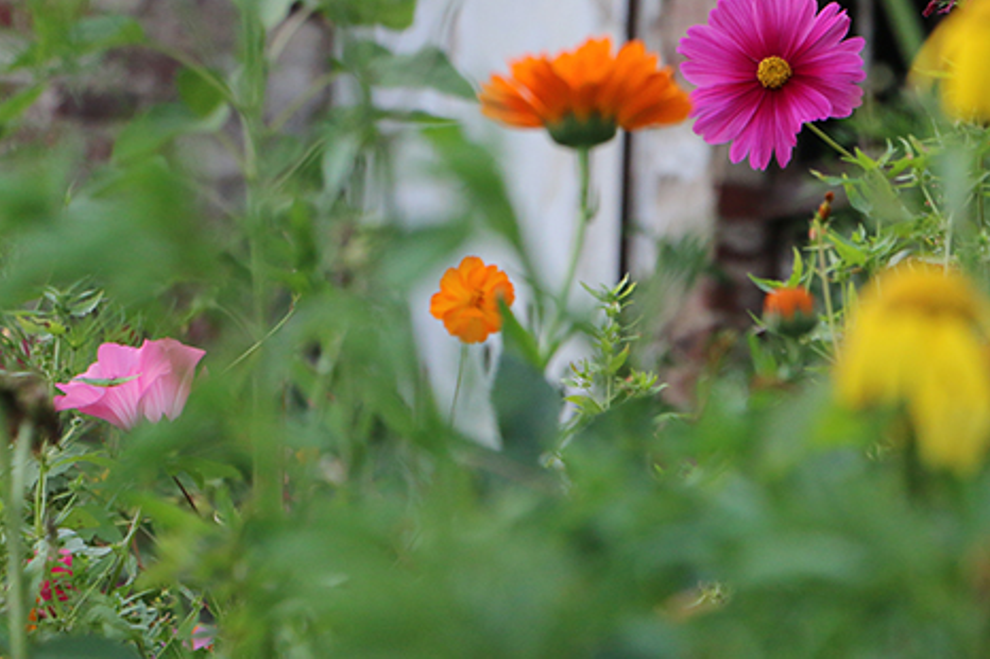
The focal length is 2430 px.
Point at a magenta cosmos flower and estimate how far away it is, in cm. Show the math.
Position in the image: (770, 71)
Opposite edges: (695, 113), (848, 26)
Apparent span = sqrt((848 - 695)^2 + (113 - 26)^2) = 176 px
Physical span ≈ 6.0 cm
Distance = focal length * physical span / apparent span = 2430 * 6.0 / 176 = 82.8 cm
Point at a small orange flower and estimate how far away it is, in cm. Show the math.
Position in the image: (587, 92)
Opposite edges: (479, 96), (683, 90)
Apparent span = sqrt((683 - 479)^2 + (96 - 90)^2) = 204 px
Physical span ≈ 6.9 cm
Distance = focal length * physical span / apparent span = 2430 * 6.9 / 204 = 82.2 cm
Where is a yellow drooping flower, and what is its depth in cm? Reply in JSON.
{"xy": [942, 366], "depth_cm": 56.7}
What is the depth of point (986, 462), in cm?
57.4
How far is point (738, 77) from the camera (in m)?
0.847
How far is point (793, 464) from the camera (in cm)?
58.3
